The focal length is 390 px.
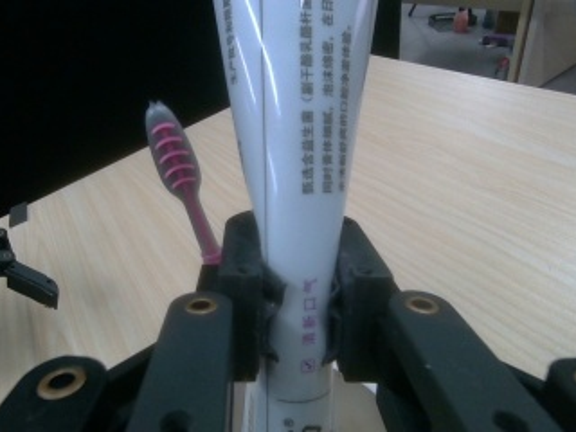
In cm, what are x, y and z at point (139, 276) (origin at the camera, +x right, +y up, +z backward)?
(-12.8, -5.2, -32.5)

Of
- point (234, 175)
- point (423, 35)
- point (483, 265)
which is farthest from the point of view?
point (423, 35)

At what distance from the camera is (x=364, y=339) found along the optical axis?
7.9 centimetres

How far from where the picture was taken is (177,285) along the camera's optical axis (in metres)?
0.312

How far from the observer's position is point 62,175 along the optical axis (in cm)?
61.6

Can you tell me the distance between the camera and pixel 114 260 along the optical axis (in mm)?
346

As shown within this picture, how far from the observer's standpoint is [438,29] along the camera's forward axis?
2.275 meters

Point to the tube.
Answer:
[294, 162]

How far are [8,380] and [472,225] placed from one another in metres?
0.365

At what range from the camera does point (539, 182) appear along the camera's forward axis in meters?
0.335

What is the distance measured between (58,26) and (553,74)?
69.73 inches

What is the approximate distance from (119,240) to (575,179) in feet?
1.298

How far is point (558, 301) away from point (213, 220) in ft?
0.871

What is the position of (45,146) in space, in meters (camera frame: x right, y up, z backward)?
(-0.387, 0.111, -0.587)

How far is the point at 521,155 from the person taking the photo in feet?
1.198

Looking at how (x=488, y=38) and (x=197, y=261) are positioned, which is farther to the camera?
(x=488, y=38)

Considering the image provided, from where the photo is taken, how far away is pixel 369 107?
478 millimetres

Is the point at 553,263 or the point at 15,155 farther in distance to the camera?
the point at 15,155
